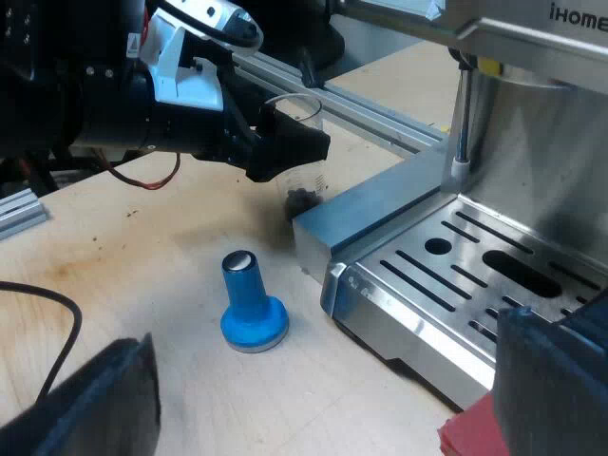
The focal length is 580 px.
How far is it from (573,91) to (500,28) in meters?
0.136

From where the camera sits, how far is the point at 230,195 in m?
0.595

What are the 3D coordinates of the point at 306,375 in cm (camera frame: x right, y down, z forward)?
(-0.4, 9.6, 40.7)

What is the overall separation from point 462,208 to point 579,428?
1.228ft

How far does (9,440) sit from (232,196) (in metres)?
0.530

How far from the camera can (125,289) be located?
49.6cm

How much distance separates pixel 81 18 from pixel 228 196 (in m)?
0.321

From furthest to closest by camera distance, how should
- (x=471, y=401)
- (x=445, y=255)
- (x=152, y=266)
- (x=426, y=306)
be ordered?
(x=152, y=266), (x=445, y=255), (x=426, y=306), (x=471, y=401)

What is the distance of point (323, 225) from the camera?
45.5 cm

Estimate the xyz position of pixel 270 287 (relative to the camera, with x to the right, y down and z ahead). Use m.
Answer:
(-0.035, 0.041, 0.481)

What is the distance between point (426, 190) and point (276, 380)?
0.642 ft

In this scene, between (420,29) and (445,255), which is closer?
(420,29)

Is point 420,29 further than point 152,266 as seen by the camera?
No

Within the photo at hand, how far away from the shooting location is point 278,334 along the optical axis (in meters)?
0.427

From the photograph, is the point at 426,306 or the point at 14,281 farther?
the point at 14,281

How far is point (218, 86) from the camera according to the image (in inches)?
15.11

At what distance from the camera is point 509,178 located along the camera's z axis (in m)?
0.411

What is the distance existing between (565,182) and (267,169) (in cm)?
20.0

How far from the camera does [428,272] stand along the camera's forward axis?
0.397 metres

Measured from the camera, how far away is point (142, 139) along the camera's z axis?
0.350 metres

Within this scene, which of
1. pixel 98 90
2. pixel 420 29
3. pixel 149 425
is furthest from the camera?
pixel 98 90

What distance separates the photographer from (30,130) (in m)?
0.292

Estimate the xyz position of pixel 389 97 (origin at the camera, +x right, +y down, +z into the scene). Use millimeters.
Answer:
(96, -177, 729)
